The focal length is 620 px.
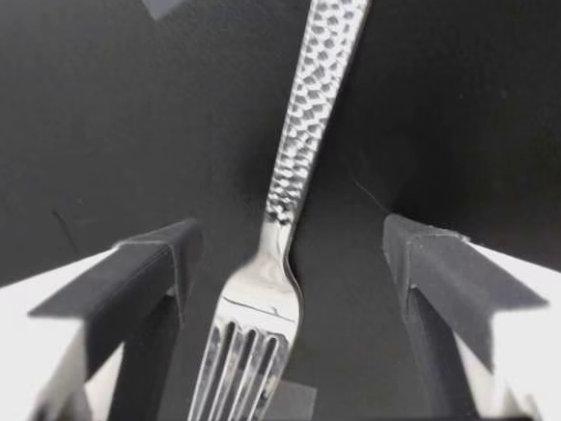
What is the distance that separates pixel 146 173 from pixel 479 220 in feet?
0.297

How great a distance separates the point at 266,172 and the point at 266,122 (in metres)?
0.014

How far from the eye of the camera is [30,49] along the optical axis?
168mm

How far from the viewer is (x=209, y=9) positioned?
0.150 m

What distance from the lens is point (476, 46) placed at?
137 millimetres

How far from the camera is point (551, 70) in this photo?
13.4 cm

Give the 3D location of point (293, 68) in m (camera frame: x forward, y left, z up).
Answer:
(0.150, -0.003, 0.035)

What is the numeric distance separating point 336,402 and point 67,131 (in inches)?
4.45

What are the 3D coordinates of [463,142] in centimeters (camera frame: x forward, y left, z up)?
(14.6, -4.4, 1.6)

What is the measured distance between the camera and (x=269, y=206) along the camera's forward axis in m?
0.166

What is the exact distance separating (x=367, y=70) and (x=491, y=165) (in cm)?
3.8

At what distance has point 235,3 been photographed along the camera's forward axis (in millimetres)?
147

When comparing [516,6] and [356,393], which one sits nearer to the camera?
[516,6]

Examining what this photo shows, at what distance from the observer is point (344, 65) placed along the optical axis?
146 millimetres

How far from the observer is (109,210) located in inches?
7.16

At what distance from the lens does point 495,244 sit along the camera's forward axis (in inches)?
6.06

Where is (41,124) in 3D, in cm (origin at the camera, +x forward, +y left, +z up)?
(17.7, 6.8, 2.5)

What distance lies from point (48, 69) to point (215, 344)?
0.092 m

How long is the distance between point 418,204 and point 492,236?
20 mm
